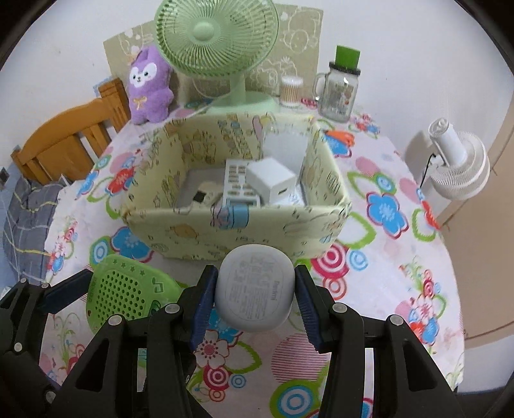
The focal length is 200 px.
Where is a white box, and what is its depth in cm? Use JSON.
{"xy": [272, 180], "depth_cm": 20.4}
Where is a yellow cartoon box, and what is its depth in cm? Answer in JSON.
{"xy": [202, 141], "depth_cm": 24.7}
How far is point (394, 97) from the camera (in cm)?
42.9
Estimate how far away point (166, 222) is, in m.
0.14
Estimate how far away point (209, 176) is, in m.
0.28
